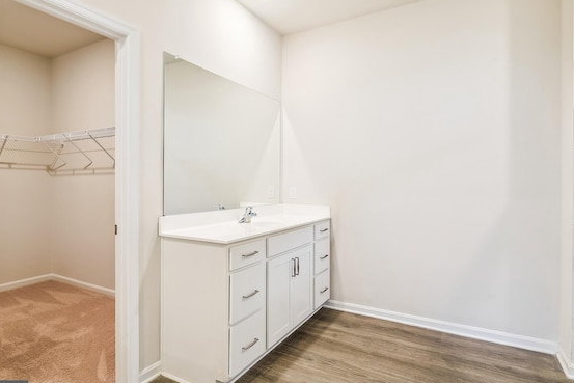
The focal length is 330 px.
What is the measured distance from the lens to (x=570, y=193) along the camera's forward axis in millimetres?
2143

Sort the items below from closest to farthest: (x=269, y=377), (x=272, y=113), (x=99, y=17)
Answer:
(x=99, y=17), (x=269, y=377), (x=272, y=113)

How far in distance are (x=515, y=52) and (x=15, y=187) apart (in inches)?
199

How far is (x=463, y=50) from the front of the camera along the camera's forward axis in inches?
102

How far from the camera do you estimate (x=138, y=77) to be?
1953 mm

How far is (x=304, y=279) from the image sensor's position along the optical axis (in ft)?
8.69

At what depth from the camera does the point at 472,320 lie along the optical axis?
103 inches

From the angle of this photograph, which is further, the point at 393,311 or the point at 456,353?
the point at 393,311

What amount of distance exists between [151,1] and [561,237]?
3154 mm

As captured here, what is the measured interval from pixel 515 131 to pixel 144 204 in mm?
2641

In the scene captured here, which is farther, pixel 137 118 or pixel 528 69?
pixel 528 69

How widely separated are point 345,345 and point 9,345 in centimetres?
245

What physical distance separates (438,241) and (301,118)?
1682mm

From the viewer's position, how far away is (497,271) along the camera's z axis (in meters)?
2.53

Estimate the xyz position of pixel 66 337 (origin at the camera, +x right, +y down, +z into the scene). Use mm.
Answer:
(-1692, 1123, 2602)

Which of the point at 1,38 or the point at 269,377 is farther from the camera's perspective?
the point at 1,38

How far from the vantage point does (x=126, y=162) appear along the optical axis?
1914 mm

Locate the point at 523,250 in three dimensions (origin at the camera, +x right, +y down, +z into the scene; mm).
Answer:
(1737, 432, 2451)

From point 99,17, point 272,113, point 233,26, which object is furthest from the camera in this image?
point 272,113

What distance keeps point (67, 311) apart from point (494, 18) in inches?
173

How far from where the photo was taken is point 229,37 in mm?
2694

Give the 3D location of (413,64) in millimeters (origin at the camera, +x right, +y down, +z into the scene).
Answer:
(1072, -1075, 2788)

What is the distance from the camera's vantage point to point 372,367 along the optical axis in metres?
2.20
